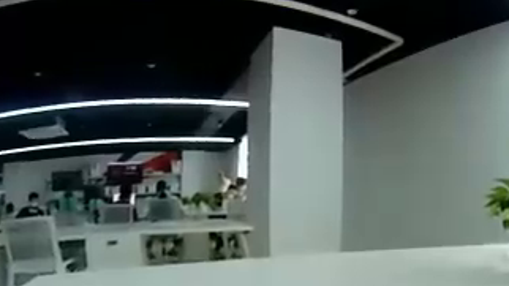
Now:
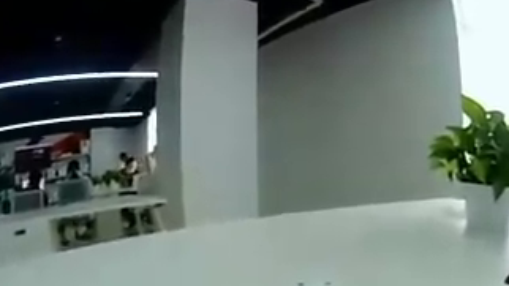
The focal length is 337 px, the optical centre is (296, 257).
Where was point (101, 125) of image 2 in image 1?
[193, 148]
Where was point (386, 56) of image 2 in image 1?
[463, 97]
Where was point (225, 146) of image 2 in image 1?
[311, 180]
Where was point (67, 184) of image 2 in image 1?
[156, 201]
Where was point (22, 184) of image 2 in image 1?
[113, 196]
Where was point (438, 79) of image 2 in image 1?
[508, 119]
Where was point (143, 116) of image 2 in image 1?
[234, 142]
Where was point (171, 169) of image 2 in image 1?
[259, 197]
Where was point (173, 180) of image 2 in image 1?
[260, 208]
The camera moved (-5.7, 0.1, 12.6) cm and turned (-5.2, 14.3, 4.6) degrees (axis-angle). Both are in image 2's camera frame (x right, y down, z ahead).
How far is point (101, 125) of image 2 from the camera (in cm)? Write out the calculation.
Same point in image 1: (193, 148)
Lens distortion: too large to triangulate
Depth ≈ 466.4 cm
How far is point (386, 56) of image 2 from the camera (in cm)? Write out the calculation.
Same point in image 1: (463, 97)
Lens distortion: too large to triangulate
Depth ≈ 219.2 cm
